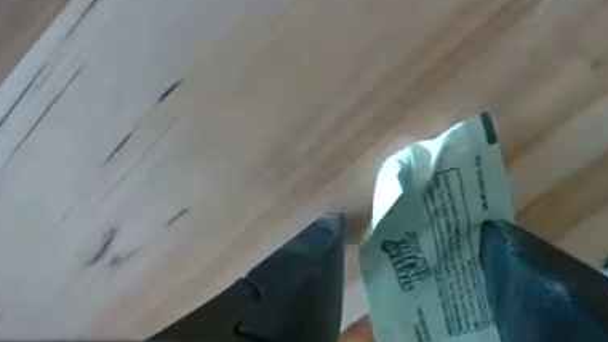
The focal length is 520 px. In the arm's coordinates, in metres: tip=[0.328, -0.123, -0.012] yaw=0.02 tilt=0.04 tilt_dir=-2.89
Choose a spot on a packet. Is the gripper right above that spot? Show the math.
Packet: at (477, 203)
Spot straight below the gripper: (424, 244)
Gap right in the picture ~ 0.010 m
Gap up in the picture ~ 0.013 m
Picture right, in the arm's axes = (cos(yaw), sin(yaw)) = (cos(0.02), sin(0.02)) = (1.000, 0.020)
Picture up, in the arm's axes = (-sin(yaw), cos(yaw)) = (-0.020, 1.000)
Move = gap right * picture right + gap up * picture up = 0.010 * (1.000, 0.020) + 0.013 * (-0.020, 1.000) = (0.010, 0.013) m
Goal = tip + move = (0.328, -0.123) + (0.010, 0.013) = (0.338, -0.110) m
Length of the move = sqrt(0.010**2 + 0.013**2) = 0.016 m
Lined up (within 0.02 m)? 0.016 < 0.02, so yes
